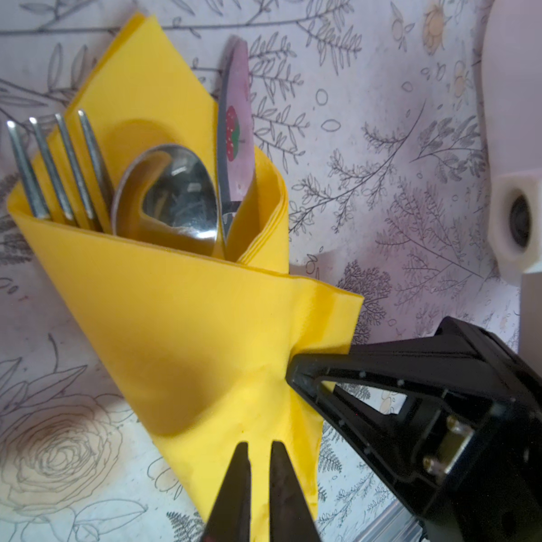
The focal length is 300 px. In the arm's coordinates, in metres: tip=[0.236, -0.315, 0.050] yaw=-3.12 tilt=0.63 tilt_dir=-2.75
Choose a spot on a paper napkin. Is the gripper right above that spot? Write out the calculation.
Paper napkin: pixel (197, 337)
Where the gripper would land: (218, 411)
Offset right in the picture: about -0.007 m
Offset up in the picture: about 0.030 m
Picture right, in the arm's axes = (cos(yaw), sin(yaw)) = (cos(-3.12), sin(-3.12)) = (-1.000, -0.022)
Picture up, in the arm's axes = (-sin(yaw), cos(yaw)) = (0.022, -1.000)
Move = offset right * picture right + offset up * picture up = -0.007 * (-1.000, -0.022) + 0.030 * (0.022, -1.000) = (0.008, -0.030) m
New position = tip + move = (0.236, -0.315) + (0.008, -0.030) = (0.244, -0.345) m
Length of the move = sqrt(0.008^2 + (-0.030)^2) = 0.031 m
Lined up (within 0.02 m)? 0.031 >= 0.02, so no
